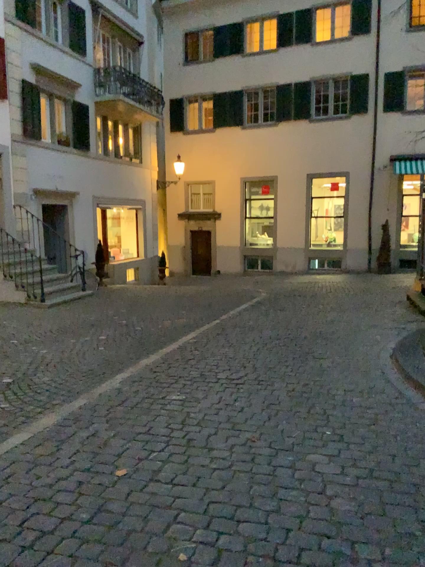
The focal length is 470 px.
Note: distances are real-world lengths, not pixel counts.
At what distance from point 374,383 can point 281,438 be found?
1.57m

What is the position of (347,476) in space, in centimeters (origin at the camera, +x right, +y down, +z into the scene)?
(79, 116, 272)

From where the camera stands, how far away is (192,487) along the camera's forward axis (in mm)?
2625

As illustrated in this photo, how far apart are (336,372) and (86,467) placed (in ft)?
9.22

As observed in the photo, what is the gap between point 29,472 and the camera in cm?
282

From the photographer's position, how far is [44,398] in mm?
4141

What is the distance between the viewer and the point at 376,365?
494 centimetres

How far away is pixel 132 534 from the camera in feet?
7.32

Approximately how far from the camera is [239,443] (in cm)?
319

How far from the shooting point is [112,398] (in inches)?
163

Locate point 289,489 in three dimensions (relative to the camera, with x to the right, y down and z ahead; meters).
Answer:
(0.43, 1.17, 2.59)

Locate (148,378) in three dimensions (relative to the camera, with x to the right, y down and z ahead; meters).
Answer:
(-0.64, 1.03, 4.75)

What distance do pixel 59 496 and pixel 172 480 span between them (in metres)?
0.62

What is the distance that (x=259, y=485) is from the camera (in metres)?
2.64

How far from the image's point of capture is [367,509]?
2398mm
